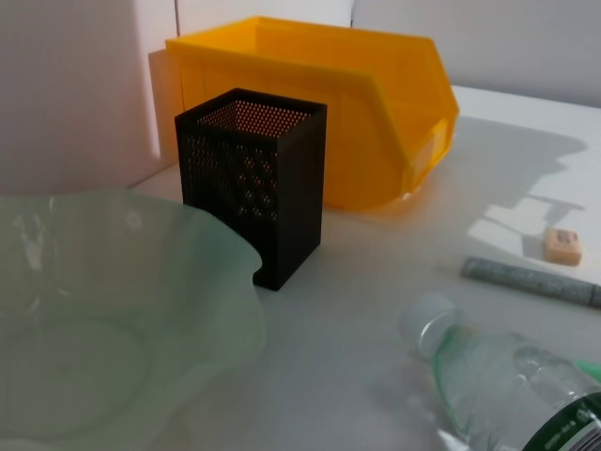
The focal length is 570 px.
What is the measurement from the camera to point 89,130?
44.5 centimetres

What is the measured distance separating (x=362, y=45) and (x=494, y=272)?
0.847ft

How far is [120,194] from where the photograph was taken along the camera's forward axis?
36.9cm

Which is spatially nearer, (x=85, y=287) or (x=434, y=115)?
(x=85, y=287)

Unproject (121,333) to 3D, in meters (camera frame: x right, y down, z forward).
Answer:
(-0.102, 0.062, 0.339)

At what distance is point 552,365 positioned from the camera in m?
0.229

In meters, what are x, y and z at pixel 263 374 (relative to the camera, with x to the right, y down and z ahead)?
(-0.017, 0.081, 0.316)

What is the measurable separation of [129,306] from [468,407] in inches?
8.34

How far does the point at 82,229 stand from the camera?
36.8 cm

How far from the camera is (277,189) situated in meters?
0.343

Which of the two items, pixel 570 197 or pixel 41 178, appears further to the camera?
pixel 570 197

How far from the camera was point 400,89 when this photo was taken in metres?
0.536

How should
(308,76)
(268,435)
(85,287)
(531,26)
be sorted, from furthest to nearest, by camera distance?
1. (531,26)
2. (308,76)
3. (85,287)
4. (268,435)

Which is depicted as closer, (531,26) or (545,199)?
(545,199)

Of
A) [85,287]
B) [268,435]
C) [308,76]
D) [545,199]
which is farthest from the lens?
[545,199]

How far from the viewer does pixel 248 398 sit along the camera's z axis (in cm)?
30.1

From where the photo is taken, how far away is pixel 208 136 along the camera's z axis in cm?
34.5

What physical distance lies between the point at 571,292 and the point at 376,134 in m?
0.171

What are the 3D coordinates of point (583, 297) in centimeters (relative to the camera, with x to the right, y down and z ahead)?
(18.8, 4.5, 37.5)

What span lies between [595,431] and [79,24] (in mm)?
394

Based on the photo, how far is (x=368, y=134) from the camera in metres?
0.430

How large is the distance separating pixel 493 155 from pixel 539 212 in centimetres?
12.7

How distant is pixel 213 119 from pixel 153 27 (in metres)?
0.140
